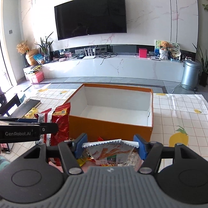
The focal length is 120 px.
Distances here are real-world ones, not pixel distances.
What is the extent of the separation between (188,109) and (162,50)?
4.579 ft

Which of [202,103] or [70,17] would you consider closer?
[202,103]

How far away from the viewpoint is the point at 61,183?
44 millimetres

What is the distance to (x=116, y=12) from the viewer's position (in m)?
1.348

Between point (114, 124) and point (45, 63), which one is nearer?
point (114, 124)

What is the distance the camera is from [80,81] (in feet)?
5.930

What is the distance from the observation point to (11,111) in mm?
724

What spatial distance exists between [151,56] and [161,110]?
148.5 centimetres

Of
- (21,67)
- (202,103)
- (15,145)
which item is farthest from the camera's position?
(21,67)

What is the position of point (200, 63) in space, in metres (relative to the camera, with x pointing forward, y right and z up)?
(1.405, 1.564, 0.698)

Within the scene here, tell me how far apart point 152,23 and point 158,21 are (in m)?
0.113

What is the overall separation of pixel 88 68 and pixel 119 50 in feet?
1.922

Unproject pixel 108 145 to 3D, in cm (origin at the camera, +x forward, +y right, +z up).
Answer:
(11.3, 0.4, -4.1)

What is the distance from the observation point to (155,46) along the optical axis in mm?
1577

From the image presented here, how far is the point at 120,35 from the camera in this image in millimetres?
1631

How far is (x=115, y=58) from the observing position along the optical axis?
5.481 ft

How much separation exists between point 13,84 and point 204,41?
3951 mm

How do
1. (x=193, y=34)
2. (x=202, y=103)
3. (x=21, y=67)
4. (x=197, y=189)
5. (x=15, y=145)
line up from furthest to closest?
(x=21, y=67)
(x=193, y=34)
(x=202, y=103)
(x=15, y=145)
(x=197, y=189)

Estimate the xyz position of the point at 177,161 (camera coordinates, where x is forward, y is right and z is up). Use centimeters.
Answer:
(5.4, 4.3, -3.4)

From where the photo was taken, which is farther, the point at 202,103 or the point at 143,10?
the point at 143,10

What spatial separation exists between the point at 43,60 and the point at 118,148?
2.376 metres

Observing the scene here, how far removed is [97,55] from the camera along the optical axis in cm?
188.5

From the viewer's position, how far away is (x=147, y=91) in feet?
1.444
